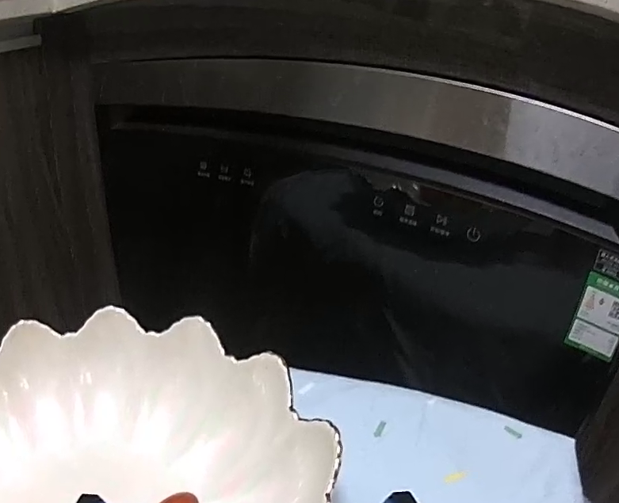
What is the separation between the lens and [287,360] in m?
0.533

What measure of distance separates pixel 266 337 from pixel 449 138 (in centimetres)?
30.2

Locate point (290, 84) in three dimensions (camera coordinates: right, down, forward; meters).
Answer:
(-0.013, -0.145, 0.405)

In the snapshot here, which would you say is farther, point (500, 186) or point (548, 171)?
point (500, 186)

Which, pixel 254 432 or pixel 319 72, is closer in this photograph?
pixel 254 432

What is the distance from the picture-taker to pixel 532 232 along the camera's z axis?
1.132ft

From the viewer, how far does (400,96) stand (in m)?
0.361

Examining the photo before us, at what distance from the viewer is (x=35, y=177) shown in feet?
1.743

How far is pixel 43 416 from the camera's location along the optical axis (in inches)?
10.58

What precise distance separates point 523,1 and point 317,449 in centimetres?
31.9

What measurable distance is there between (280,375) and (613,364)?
27.6 centimetres

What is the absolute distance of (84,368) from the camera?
0.941 ft

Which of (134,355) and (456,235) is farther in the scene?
(456,235)

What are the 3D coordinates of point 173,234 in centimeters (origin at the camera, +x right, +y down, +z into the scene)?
(-15.5, -2.3, 55.0)

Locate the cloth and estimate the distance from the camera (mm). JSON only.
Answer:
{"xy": [460, 484], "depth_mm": 273}

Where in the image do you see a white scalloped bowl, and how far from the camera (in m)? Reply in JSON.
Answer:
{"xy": [47, 413], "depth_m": 0.270}

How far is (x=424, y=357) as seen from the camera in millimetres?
439

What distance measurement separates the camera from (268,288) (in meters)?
0.509

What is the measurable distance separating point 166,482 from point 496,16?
0.379 m
